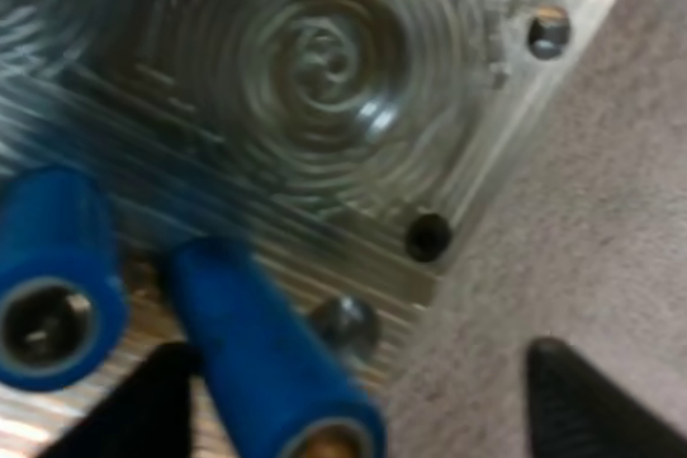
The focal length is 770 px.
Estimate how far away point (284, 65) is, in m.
0.140
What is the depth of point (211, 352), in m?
0.112
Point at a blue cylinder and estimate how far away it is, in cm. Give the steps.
Position in the image: (263, 354)
Opposite edges: (217, 409), (311, 331)
Apparent span = √((311 − 217)² + (409 − 331)²) = 122 px
Physical span ≈ 1.7 cm
Distance = focal length × physical span ÷ apparent span = 770 × 1.7 ÷ 122 = 10.7 cm
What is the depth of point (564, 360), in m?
0.101
